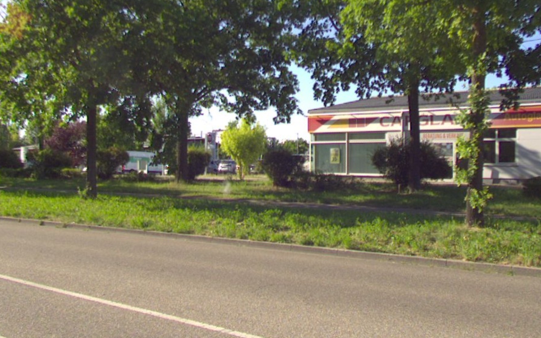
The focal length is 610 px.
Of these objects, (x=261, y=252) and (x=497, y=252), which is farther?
(x=261, y=252)

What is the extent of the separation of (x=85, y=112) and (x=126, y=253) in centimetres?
791

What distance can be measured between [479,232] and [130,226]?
26.3ft

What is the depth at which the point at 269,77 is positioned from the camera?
31.7m

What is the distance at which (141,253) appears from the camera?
37.0 feet

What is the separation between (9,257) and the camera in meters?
10.3

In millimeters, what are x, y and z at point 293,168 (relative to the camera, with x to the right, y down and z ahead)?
(931, -26, 26005)

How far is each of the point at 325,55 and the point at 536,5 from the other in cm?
1037

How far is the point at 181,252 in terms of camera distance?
1143cm

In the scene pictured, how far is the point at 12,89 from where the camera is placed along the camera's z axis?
20488 mm

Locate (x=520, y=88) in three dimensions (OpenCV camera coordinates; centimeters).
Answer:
(770, -241, 1906)

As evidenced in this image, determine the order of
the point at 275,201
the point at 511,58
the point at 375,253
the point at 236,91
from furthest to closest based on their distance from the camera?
the point at 236,91, the point at 275,201, the point at 511,58, the point at 375,253

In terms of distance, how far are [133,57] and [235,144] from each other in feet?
65.1

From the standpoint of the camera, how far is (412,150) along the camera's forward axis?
2180 centimetres

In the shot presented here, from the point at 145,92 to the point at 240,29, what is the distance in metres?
8.51

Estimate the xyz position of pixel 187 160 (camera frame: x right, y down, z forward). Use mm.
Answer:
(-4079, -416, 29468)

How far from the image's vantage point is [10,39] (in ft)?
58.7

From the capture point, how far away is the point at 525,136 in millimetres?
30178

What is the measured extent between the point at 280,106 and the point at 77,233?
521 inches

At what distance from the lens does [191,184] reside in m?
29.1

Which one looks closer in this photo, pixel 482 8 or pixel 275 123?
pixel 482 8

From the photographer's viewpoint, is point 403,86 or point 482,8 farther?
point 403,86

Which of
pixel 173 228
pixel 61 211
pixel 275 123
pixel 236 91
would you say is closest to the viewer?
pixel 173 228
